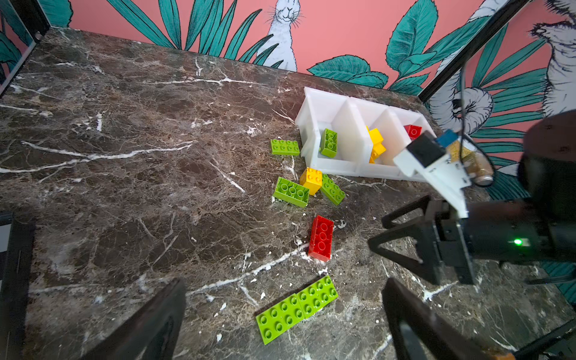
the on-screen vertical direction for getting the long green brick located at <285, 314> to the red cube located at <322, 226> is up
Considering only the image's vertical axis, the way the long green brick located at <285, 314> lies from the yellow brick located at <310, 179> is down.
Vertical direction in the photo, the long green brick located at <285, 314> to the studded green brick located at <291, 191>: up.
